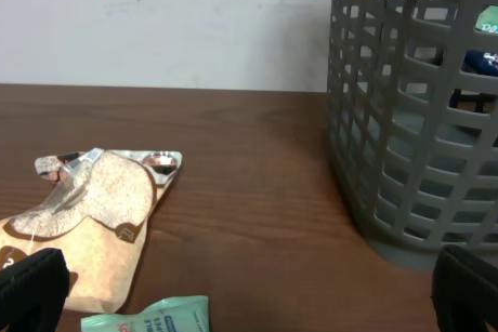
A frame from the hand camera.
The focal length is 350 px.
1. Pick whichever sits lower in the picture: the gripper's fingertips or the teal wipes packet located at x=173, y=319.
In the picture, the teal wipes packet located at x=173, y=319 appears lower than the gripper's fingertips.
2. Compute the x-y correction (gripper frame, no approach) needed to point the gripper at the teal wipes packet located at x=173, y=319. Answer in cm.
Move the gripper 3.8 cm to the left and 12.8 cm down.
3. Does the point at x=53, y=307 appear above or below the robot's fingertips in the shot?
In the shot, the point at x=53, y=307 is below the robot's fingertips.
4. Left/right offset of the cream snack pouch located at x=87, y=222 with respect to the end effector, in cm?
About 12.8 cm to the left, I think.
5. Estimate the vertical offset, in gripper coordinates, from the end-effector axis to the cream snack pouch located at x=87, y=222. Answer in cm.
The up/down offset of the cream snack pouch located at x=87, y=222 from the tool axis, in the gripper's own frame, is 12.4 cm down.
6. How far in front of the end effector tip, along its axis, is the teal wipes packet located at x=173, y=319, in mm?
Still 83 mm.
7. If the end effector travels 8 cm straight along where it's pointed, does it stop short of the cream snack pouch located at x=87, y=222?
yes
